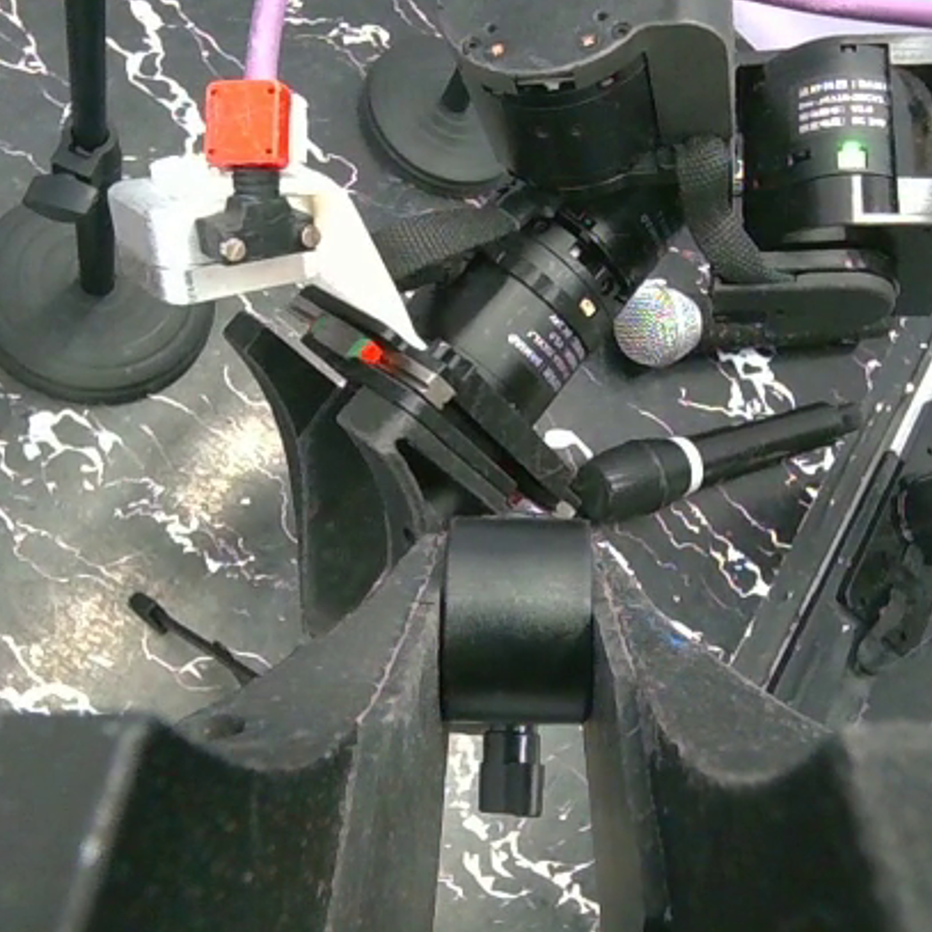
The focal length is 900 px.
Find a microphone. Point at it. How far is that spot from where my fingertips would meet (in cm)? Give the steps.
Where the fingertips would meet: pixel (516, 563), depth ≈ 14.9 cm
Microphone: pixel (660, 326), depth ≈ 55.2 cm
Forward = object depth - fingertip depth = 55.2 - 14.9 = 40.3 cm
Right of the fingertips ≈ 8.3 cm
Down from the fingertips ≈ -9.6 cm
Total distance = √(forward² + right² + down²) = √(40.3² + 8.3² + (-9.6)²) = 42.3 cm
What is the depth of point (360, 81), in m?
0.564
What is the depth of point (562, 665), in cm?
12.1
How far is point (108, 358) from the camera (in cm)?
44.4
